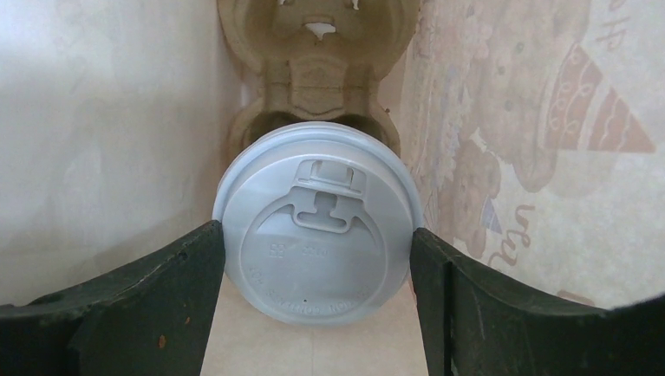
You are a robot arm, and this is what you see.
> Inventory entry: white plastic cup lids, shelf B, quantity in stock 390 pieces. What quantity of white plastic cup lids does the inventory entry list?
390 pieces
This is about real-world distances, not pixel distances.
> How much is the distance from the spot at pixel (x=270, y=313) to the spot at pixel (x=387, y=175)?
7.5 cm
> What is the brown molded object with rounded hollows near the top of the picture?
A cardboard cup carrier
> Which is closer to where the photo was taken from, the lidded cup at (x=315, y=276) or the spot at pixel (x=140, y=351)?
the spot at pixel (x=140, y=351)
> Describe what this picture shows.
Seen from above, two dark gripper fingers are on either side of a cup with a white plastic lid, next to a brown molded carrier on a pale surface with faded printed designs.
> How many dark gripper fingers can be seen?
There are two dark gripper fingers.
> Could you tell me how far apart the lidded cup at (x=315, y=276) and the spot at pixel (x=244, y=281) really are?
2.8 cm
> Is it more than 9 cm from the camera to the spot at pixel (x=303, y=166)?
yes
